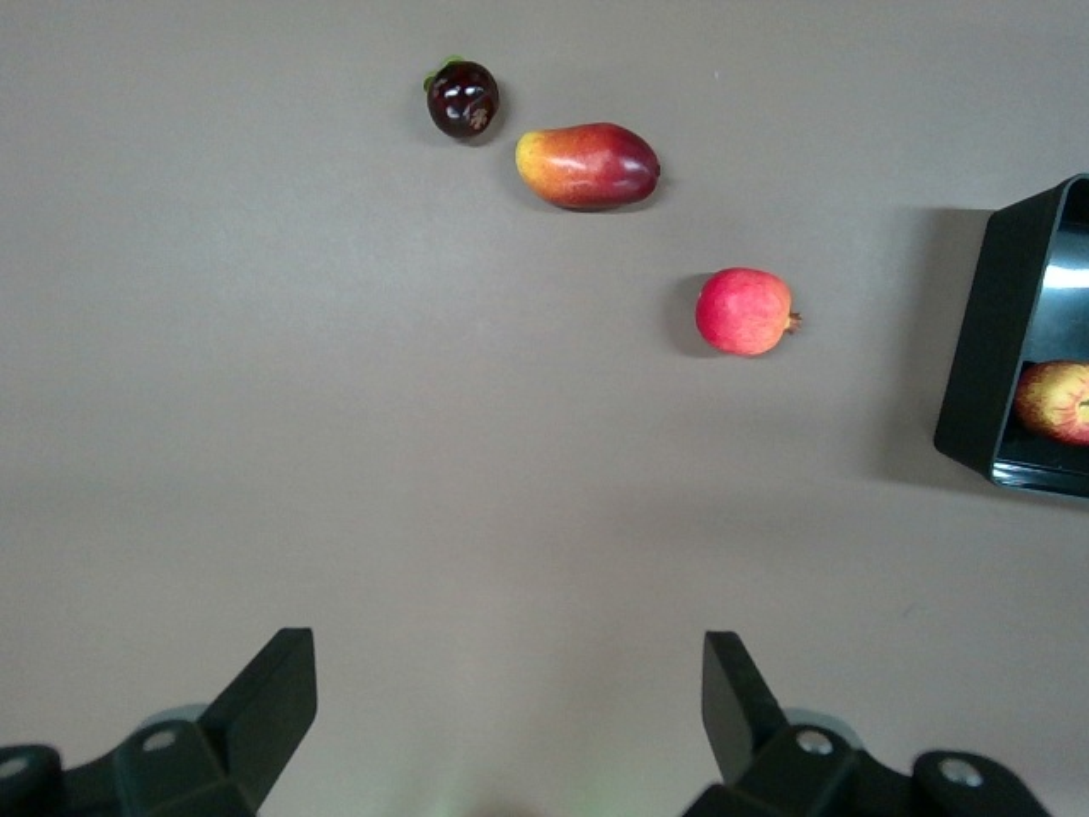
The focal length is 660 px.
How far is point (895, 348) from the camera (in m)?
0.605
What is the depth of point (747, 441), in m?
0.622
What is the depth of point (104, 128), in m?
0.602
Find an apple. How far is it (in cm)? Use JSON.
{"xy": [1057, 402], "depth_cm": 54.1}
